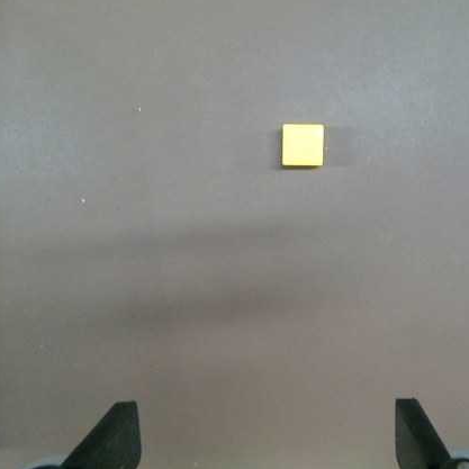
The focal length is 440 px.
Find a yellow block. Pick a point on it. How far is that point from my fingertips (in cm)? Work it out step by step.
Where the fingertips would meet: pixel (267, 406), depth ~ 16.4 cm
Yellow block: pixel (301, 138), depth ~ 54.1 cm
Forward = object depth - fingertip depth = 54.1 - 16.4 = 37.7 cm
Right of the fingertips ~ 1.8 cm
Down from the fingertips ~ -19.5 cm
Straight-line distance = sqrt(forward**2 + right**2 + down**2) = sqrt(37.7**2 + 1.8**2 + (-19.5)**2) = 42.5 cm
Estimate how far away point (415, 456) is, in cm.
12.4
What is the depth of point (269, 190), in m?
0.596
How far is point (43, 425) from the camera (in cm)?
68.9
